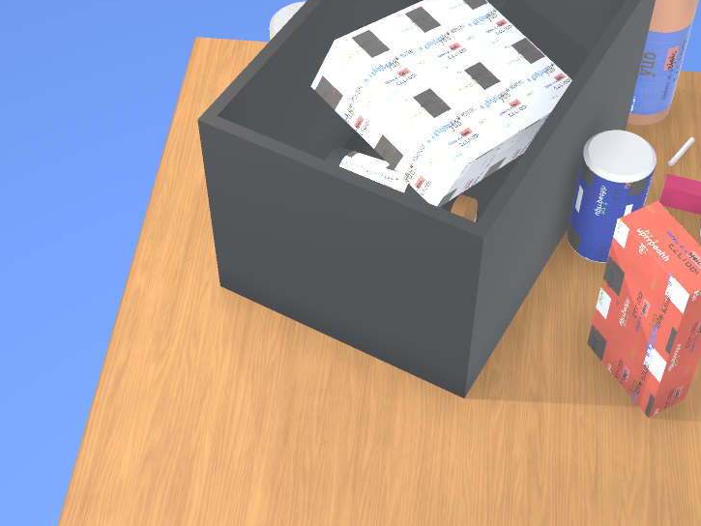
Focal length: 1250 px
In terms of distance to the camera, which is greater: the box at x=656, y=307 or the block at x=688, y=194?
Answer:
the block
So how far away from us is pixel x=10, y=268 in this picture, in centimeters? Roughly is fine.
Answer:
About 209 cm.
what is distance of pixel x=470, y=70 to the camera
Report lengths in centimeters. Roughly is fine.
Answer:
110 cm or so.
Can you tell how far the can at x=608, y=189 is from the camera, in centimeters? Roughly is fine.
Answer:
The camera is 113 cm from the can at x=608, y=189.
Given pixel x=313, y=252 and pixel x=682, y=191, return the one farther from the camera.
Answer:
Looks like pixel x=682, y=191.
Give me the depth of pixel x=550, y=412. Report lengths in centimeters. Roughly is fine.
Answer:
It's 111 cm away.
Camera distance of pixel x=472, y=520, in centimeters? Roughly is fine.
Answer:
Close to 104 cm.
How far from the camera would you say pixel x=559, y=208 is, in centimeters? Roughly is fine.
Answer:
116 cm, roughly.
